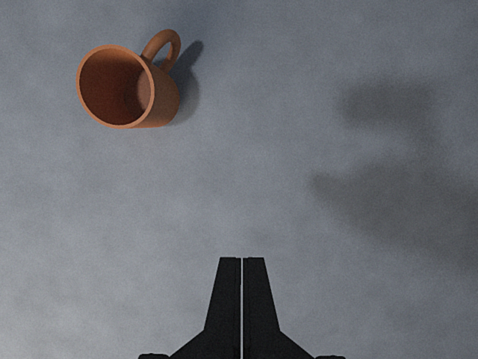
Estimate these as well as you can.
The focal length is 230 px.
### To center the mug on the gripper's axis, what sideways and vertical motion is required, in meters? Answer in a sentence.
Jog 0.130 m left and 0.075 m up.

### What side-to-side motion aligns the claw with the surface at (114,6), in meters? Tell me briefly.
Roughly 0.138 m left for the surface at (114,6).

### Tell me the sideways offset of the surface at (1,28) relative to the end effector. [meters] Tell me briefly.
Around 0.268 m left.

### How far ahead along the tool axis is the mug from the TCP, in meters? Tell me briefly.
0.205 m ahead.

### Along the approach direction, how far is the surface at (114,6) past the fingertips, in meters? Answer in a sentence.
It's 0.220 m.

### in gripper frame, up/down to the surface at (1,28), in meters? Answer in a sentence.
Moving 0.134 m up aligns it.

